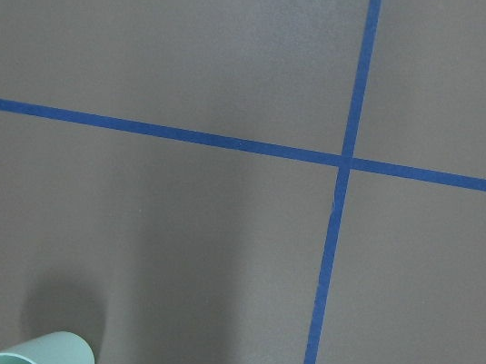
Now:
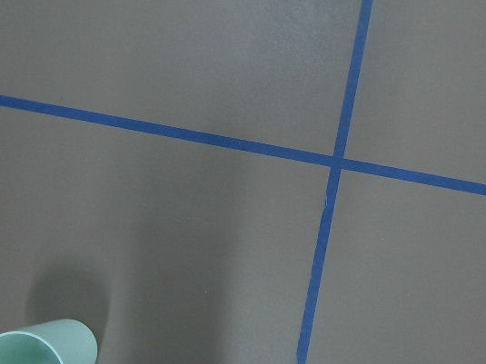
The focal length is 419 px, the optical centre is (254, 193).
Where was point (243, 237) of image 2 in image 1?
[246, 243]
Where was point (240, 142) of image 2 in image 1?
[241, 141]
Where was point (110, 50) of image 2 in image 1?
[100, 44]
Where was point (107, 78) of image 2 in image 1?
[98, 75]
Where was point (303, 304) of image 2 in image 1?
[311, 313]
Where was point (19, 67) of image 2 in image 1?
[4, 65]
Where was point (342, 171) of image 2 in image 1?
[351, 171]
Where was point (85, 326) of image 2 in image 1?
[81, 338]
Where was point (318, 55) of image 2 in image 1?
[324, 46]
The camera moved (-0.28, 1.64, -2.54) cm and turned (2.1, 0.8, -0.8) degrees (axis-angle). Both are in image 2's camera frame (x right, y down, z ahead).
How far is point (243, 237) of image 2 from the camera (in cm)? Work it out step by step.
In image 1: (246, 243)
Lens distortion: small
With the camera's turn undone = (246, 243) rotated by (-2.1, -0.8, 0.8) degrees = (239, 259)
Disparity in y = 259 − 237 = 22 px
Pixels from centre = 259 − 193 = 66 px
Depth = (focal length × move down − pixels from centre × move ahead) ÷ disparity = (419 × 1.64 − 66 × (-2.54)) ÷ 22 = (687.16 − (-167.64)) ÷ 22 = 854.8 ÷ 22 = 38.9 cm
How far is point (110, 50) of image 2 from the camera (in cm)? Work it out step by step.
In image 1: (100, 44)
Lens distortion: small
With the camera's turn undone = (100, 44) rotated by (-2.1, -0.8, 0.8) degrees = (97, 58)
Disparity in x = 97 − 110 = -13 px
Pixels from centre = 97 − 254 = -157 px
Depth = (focal length × move right − pixels from centre × move ahead) ÷ disparity = (419 × (-0.28) − (-157) × (-2.54)) ÷ (-13) = (-117.32 − 398.78) ÷ (-13) = -516.1 ÷ (-13) = 39.7 cm
